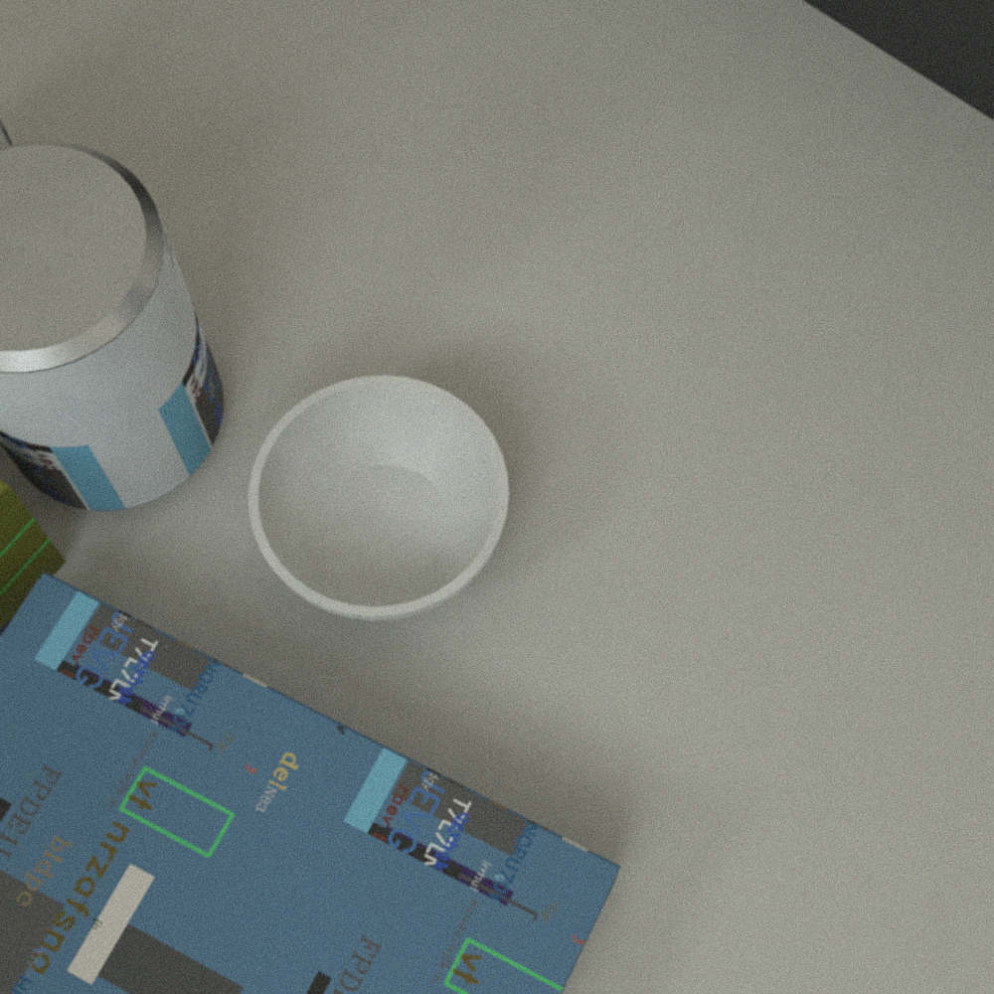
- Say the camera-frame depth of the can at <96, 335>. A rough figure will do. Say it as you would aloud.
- Four hundred thirty-four millimetres
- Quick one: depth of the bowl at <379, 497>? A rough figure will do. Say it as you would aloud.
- Five hundred twenty-eight millimetres
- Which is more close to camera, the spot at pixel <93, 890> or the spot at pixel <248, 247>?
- The spot at pixel <93, 890>
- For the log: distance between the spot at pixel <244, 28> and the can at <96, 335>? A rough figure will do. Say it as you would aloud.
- Two hundred seventeen millimetres
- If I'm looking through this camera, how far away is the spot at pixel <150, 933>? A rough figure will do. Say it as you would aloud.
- Four hundred forty-eight millimetres
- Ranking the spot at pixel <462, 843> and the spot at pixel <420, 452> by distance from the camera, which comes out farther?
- The spot at pixel <420, 452>
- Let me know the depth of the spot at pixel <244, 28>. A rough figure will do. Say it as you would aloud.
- Six hundred five millimetres
